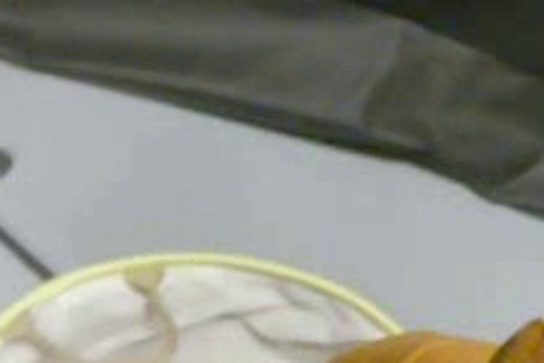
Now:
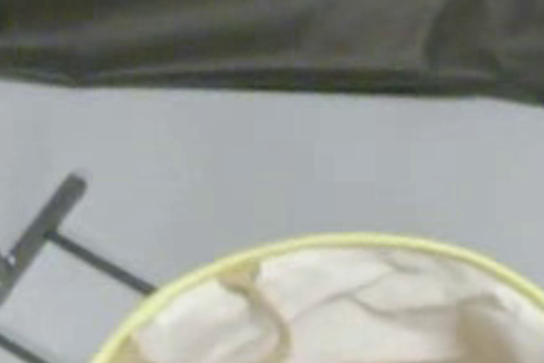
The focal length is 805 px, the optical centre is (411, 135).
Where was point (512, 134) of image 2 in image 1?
[428, 204]
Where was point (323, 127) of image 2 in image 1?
[246, 159]
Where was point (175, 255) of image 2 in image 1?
[78, 248]
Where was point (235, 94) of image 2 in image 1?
[171, 110]
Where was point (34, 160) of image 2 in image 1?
out of view
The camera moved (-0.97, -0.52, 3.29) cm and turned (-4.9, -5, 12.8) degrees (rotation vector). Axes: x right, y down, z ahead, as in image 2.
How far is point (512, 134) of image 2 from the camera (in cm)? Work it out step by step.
Match in image 1: (428, 204)
Lens distortion: too large to triangulate
Estimated depth ≈ 128.6 cm
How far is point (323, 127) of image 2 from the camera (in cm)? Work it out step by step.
Match in image 1: (246, 159)
Lens distortion: small
With the camera's turn undone = (246, 159) rotated by (4.9, 5, -12.8) degrees = (319, 118)
Shift in y = 118 - 127 = -9 px, too small to triangulate
Estimated depth ≈ 123.1 cm
